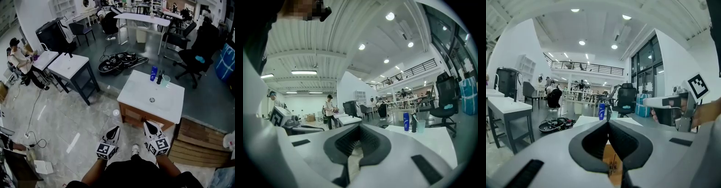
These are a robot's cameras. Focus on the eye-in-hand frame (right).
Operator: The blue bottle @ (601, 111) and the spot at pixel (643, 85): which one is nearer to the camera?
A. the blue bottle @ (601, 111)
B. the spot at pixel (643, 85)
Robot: A
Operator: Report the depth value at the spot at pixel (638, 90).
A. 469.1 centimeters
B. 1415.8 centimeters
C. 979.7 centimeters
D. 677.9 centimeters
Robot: A
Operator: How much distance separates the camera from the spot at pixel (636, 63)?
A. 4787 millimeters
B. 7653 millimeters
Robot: A
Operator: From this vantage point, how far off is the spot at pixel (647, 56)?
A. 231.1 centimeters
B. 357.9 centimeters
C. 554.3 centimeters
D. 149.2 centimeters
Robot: B
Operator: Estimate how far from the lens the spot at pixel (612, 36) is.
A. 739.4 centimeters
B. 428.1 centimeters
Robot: B
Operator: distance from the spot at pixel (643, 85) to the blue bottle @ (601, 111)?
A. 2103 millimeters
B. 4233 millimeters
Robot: B
